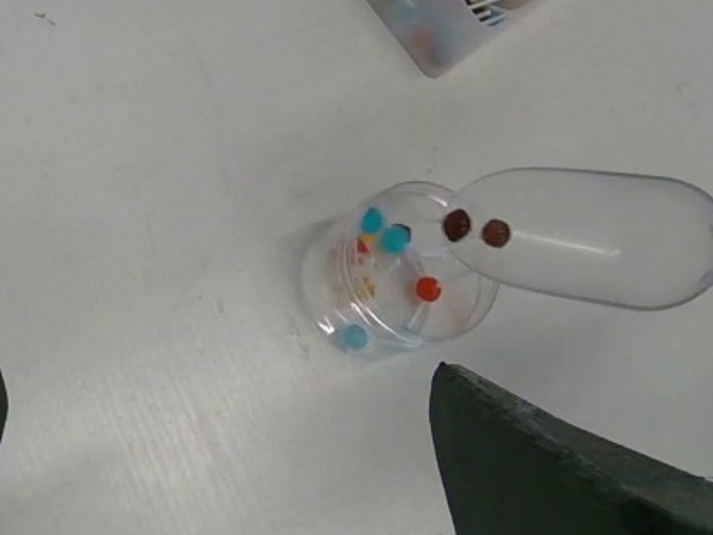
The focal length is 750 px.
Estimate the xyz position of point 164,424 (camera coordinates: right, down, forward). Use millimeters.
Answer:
(-94, 77, 354)

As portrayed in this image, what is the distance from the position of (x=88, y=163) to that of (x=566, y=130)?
319 millimetres

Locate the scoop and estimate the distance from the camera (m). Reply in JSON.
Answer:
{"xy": [595, 238], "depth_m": 0.339}

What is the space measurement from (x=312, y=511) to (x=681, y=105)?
1.333 feet

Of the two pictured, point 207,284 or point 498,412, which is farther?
point 207,284

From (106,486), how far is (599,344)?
31.2cm

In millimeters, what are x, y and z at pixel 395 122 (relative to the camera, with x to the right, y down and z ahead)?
(22, -88, 468)

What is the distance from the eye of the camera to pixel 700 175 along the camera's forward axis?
22.58 inches

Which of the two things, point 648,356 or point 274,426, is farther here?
point 648,356

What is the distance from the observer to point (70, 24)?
388 mm

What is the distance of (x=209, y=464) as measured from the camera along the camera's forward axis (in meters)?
0.359

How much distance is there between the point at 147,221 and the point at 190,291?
1.70 inches

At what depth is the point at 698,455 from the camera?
0.501 meters

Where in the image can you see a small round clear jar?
(392, 286)

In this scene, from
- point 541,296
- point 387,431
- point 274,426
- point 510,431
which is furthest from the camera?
point 541,296

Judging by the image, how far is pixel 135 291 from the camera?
14.39 inches

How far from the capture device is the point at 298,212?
0.420 metres

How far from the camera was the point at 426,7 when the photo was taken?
457 mm

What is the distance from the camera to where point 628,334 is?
50.3 centimetres
